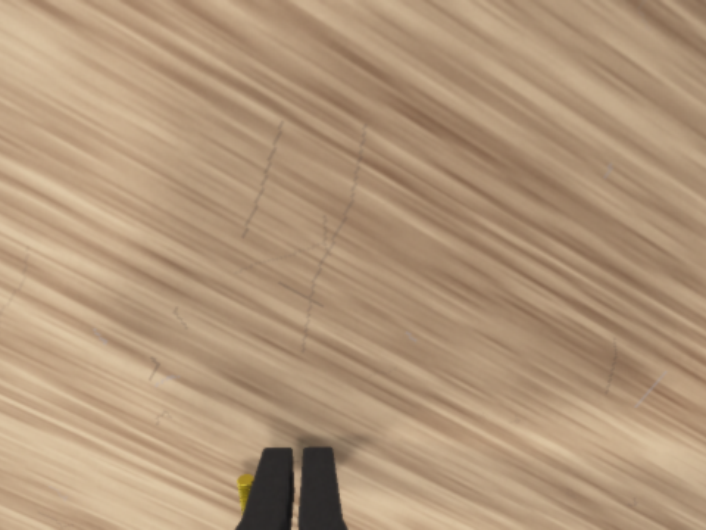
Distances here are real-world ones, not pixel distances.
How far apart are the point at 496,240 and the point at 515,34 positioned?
1.57 inches

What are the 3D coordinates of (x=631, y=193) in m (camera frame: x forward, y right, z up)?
(0.138, 0.056, 0.014)

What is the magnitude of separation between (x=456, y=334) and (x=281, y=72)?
0.065 meters

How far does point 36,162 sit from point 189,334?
0.149ft

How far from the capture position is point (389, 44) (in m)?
0.125

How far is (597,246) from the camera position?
0.464 feet

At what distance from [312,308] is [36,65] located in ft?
0.230

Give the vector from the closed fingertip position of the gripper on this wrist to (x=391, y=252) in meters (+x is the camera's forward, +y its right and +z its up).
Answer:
(-0.011, 0.020, 0.048)

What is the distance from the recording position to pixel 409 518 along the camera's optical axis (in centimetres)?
16.4

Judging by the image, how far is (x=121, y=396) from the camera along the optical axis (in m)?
0.149

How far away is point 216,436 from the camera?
15.4 cm

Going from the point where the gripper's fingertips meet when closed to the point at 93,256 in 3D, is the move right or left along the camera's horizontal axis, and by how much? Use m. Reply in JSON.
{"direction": "left", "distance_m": 0.041}

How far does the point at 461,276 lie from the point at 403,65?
0.044 metres

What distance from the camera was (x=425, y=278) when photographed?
142 millimetres

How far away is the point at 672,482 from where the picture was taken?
164 mm

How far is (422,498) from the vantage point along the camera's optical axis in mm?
162

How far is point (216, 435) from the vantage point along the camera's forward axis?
0.154 metres

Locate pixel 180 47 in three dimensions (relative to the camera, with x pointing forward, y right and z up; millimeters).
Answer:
(124, -31, 39)

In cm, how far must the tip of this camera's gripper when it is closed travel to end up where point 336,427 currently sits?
1.2

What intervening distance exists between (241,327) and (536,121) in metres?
0.072

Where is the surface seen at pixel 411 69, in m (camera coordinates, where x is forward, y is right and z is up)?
(0.127, 0.011, 0.036)
